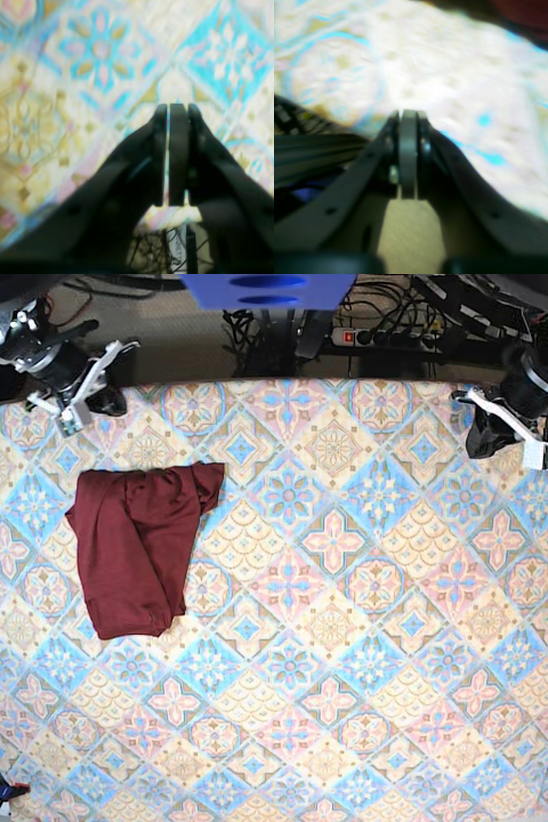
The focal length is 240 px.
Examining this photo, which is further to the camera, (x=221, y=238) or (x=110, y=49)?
(x=110, y=49)

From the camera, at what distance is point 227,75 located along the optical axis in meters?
0.221

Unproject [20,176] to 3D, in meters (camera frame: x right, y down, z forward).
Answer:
(-0.083, 0.029, 0.190)

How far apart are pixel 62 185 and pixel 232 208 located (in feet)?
0.499

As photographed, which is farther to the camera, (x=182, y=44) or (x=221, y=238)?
(x=182, y=44)

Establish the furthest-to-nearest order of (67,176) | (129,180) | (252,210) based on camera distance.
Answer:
(67,176)
(129,180)
(252,210)

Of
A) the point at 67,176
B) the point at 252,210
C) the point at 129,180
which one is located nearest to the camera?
the point at 252,210

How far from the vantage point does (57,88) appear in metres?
0.199

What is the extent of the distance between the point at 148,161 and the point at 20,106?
14.2 cm

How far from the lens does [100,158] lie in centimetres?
19.8

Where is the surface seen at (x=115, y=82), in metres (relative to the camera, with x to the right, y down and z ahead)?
(-0.017, -0.046, 0.206)

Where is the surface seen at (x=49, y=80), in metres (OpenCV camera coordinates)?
(-0.066, -0.044, 0.199)

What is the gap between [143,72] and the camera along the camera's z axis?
210 millimetres

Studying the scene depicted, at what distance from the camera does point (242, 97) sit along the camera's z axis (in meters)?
0.221

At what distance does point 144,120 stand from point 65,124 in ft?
0.202

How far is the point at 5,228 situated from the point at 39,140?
0.216ft

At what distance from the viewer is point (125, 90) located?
0.206 metres

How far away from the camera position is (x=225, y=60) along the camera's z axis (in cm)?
22.2

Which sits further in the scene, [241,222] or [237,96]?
[237,96]

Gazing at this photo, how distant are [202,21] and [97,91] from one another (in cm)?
12.1

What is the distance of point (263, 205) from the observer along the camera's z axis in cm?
6.1

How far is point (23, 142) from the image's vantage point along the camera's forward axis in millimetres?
193

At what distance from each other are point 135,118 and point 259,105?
126mm
